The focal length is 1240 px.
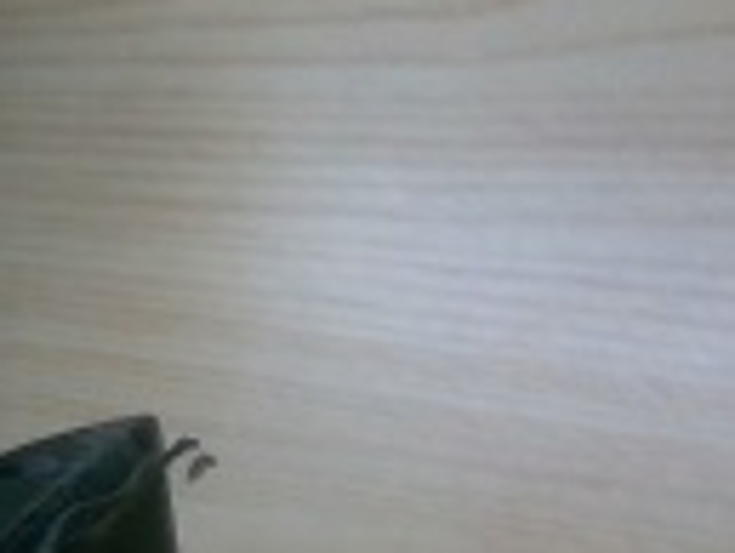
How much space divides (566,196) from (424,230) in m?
0.02

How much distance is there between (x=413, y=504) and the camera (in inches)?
7.36

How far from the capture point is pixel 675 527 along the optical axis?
0.17 meters

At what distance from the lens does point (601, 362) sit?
18.1 cm

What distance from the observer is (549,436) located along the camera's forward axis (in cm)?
18.1

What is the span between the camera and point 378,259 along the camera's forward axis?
0.658 ft

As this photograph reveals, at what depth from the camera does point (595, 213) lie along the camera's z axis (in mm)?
187

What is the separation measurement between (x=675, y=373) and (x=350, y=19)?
8.2 centimetres

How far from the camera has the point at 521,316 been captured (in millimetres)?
188

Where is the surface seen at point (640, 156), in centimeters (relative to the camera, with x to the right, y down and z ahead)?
(4.1, -1.8, 18.7)

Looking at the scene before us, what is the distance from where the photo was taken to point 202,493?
0.664 feet

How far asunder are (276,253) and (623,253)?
0.06m

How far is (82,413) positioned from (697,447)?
0.10 metres

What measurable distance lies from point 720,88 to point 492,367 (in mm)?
55

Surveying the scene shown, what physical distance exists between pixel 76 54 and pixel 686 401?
12.4 centimetres

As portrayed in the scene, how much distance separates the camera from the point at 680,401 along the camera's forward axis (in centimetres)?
17.4

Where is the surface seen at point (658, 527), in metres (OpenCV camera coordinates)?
(0.041, 0.035, 0.170)

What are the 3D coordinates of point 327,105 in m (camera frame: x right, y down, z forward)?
(-0.005, -0.027, 0.212)
